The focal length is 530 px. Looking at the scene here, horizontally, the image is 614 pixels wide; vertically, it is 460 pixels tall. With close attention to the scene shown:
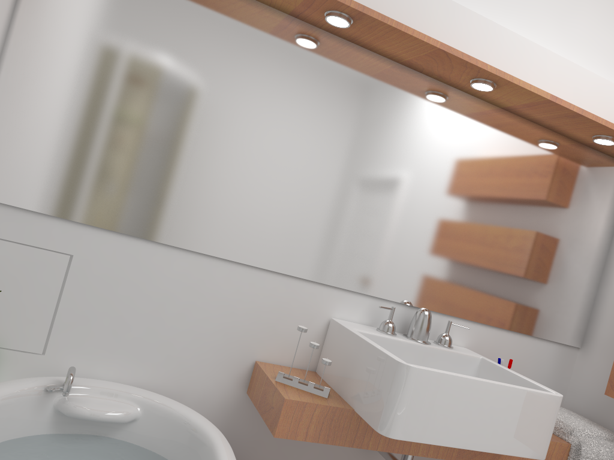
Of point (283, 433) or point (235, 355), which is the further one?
point (235, 355)

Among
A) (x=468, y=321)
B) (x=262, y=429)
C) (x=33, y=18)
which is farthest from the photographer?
(x=468, y=321)

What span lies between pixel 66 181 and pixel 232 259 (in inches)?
23.4

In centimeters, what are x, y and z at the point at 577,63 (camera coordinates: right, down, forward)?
(118, -73, 233)

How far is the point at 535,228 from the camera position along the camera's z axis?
2.32m

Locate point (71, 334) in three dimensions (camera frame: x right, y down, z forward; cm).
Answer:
(-76, 34, 172)

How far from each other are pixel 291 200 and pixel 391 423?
2.72 feet

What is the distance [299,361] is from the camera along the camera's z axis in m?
2.01

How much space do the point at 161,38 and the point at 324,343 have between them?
1224mm

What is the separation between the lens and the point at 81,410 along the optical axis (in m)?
1.56

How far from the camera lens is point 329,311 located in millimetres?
2029

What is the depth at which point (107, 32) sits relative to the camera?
1.67 metres

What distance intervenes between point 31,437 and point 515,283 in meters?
1.91

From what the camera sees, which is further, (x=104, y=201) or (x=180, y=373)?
(x=180, y=373)

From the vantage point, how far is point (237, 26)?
1803 millimetres

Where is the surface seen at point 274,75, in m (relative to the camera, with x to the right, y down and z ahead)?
(-0.11, -0.54, 1.86)

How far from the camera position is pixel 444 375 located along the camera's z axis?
157 centimetres

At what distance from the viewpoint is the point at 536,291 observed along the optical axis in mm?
2357

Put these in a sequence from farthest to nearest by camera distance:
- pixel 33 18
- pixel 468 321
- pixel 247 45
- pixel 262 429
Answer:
pixel 468 321 > pixel 262 429 > pixel 247 45 > pixel 33 18

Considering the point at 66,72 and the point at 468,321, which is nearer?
the point at 66,72

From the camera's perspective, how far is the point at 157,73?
5.68 ft

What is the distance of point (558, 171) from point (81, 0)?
6.50 feet

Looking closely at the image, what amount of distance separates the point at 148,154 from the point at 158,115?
134mm
